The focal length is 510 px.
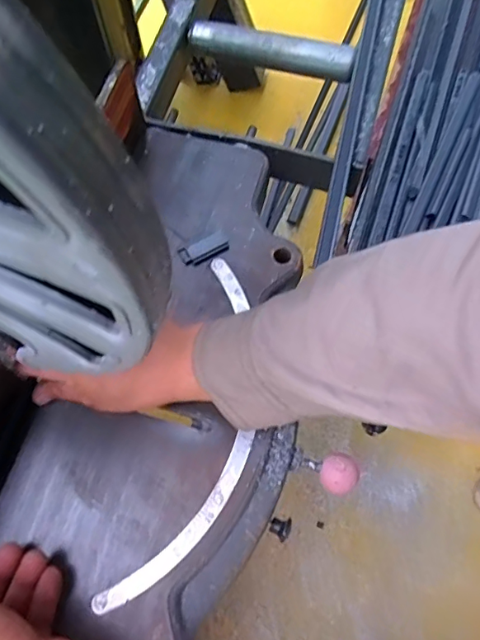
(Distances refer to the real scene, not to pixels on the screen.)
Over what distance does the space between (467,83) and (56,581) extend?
52.50 inches

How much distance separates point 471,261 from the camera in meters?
0.282

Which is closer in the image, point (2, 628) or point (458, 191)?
point (2, 628)

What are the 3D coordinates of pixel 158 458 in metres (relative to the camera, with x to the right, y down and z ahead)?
(-0.064, 0.109, 0.395)

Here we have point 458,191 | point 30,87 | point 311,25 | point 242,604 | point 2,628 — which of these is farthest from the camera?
point 311,25

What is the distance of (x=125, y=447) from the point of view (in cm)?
39.7

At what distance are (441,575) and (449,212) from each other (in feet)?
2.426

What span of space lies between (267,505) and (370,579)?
776mm

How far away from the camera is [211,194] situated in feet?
1.616

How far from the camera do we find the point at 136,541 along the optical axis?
37.4cm

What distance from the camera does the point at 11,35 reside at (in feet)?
0.303

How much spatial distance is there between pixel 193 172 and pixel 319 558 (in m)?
0.849

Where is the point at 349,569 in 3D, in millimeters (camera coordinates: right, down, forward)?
(221, 506, 1029)

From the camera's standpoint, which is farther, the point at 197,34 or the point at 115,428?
the point at 197,34

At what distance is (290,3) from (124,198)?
193.8cm

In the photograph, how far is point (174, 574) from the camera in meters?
0.363

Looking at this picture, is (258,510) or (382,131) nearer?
(258,510)

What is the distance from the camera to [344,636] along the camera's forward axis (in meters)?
0.977

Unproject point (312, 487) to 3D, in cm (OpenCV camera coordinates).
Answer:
(15.2, 35.4, 107.6)

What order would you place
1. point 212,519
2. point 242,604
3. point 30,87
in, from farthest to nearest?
point 242,604 → point 212,519 → point 30,87

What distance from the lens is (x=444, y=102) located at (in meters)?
1.202

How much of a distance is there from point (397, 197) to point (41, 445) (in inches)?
36.38

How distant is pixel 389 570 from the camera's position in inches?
40.66
